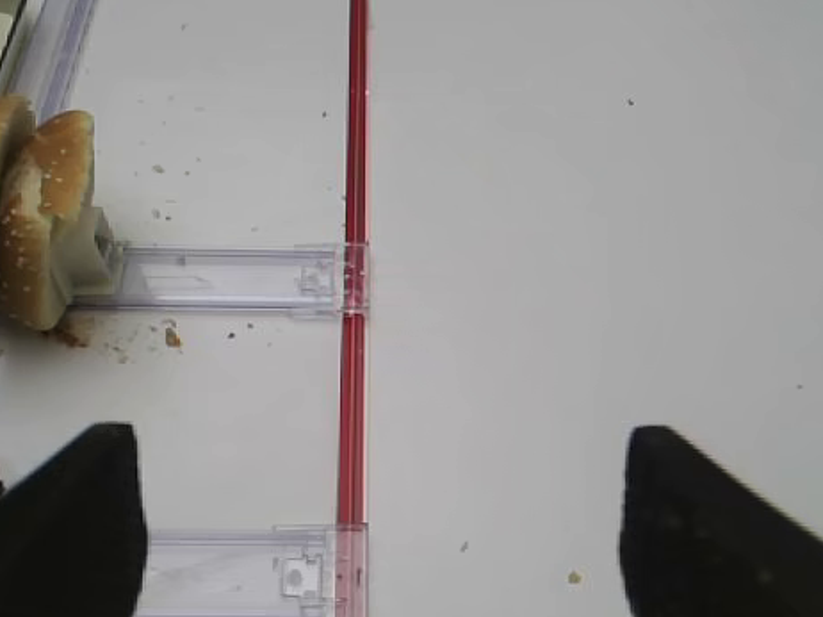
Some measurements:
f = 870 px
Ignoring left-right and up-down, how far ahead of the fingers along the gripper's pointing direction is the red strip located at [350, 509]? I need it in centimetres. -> about 18.2 cm
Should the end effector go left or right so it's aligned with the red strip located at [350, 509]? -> left
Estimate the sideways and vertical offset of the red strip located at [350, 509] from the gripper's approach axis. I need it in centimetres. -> 1.2 cm to the left, 14.6 cm down
